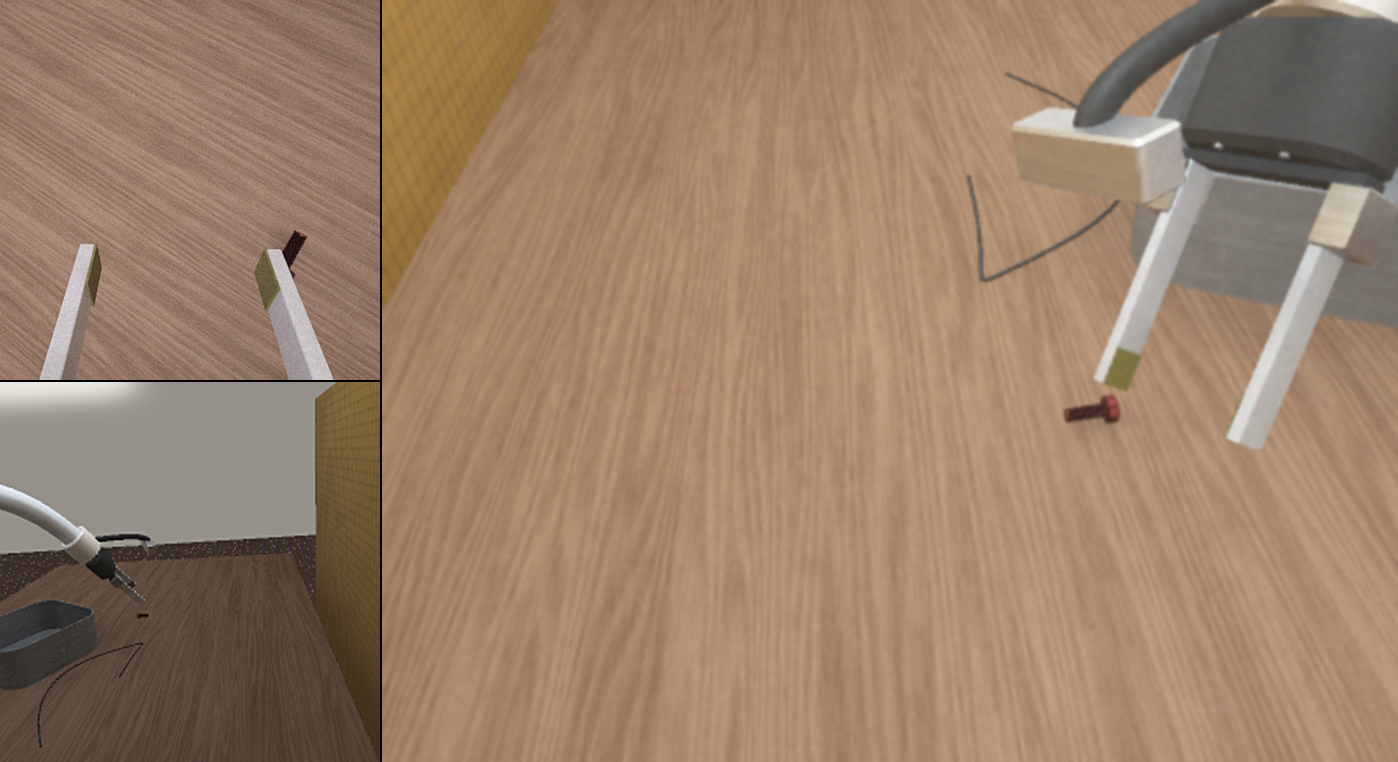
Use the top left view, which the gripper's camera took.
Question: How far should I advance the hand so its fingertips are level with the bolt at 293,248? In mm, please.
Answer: around 18 millimetres

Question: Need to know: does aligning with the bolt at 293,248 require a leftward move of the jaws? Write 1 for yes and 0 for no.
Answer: 0

